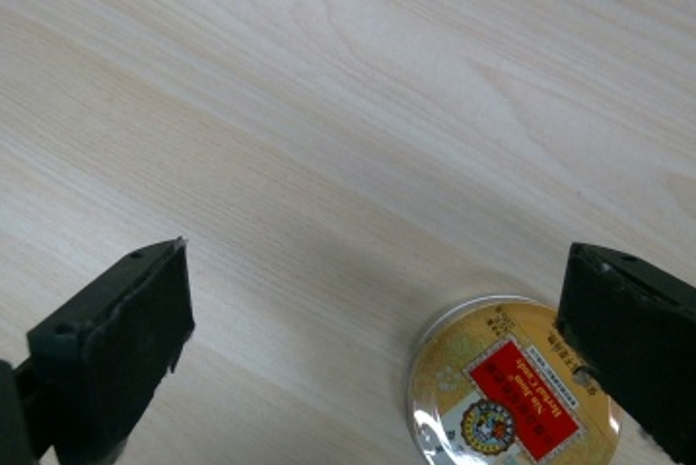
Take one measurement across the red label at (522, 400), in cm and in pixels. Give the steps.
Real span ≈ 1.5 cm
Edge pixels: (509, 410), (545, 383)
Span in pixels = √((545 − 509)² + (410 − 383)²) = 45 px
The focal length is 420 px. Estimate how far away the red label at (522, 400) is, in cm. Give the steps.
Distance = focal length × real span / span in pixels = 420 × 1.5 / 45 = 14.0 cm
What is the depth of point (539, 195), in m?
0.166
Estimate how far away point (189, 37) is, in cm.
17.2
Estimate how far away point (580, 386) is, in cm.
13.9
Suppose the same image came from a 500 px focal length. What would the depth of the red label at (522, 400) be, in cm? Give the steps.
Distance = focal length × real span / span in pixels = 500 × 1.5 / 45 = 16.7 cm
